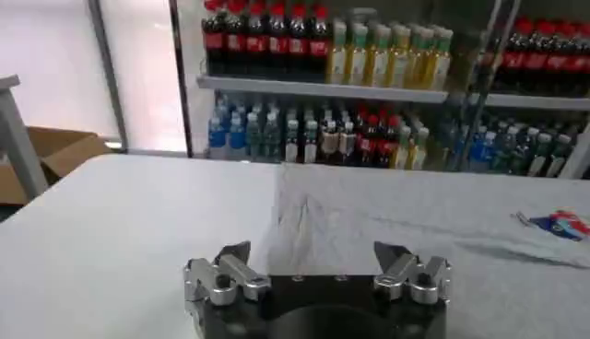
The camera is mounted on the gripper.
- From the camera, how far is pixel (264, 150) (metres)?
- I'd say 1.191 meters.
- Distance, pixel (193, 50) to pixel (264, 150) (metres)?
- ~0.429 meters
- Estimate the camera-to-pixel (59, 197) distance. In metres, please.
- It's 0.306 meters away.
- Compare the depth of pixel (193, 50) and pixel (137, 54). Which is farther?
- Pixel (137, 54) is more distant.
